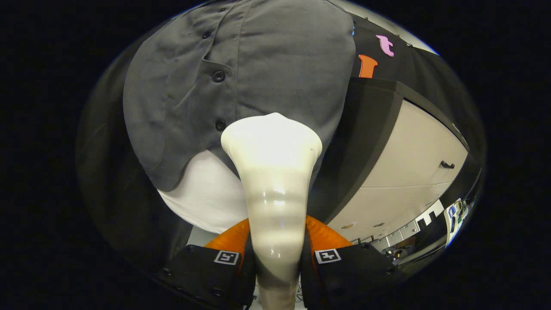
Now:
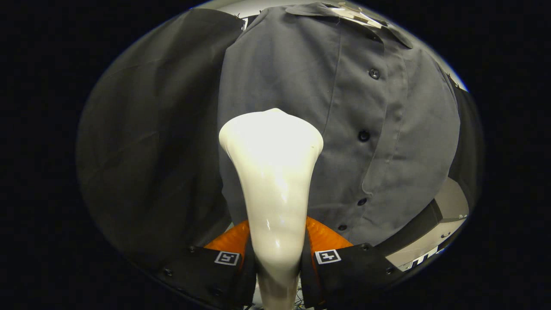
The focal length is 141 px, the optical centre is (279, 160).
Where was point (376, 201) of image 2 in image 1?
[252, 80]
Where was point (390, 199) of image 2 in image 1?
[273, 75]
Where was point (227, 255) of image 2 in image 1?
on the gripper
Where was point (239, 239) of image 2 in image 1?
on the gripper
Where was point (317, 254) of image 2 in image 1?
on the gripper
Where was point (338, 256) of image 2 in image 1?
on the gripper
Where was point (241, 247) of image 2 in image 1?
on the gripper
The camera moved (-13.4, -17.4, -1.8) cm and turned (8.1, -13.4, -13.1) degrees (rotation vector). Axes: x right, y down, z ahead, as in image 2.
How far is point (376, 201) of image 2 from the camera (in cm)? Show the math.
Match in image 1: (252, 80)
Lens distortion: too large to triangulate
Depth by eye ≈ 18.5 cm
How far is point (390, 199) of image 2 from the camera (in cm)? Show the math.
Match in image 1: (273, 75)
Lens distortion: too large to triangulate
Depth by eye ≈ 17.7 cm
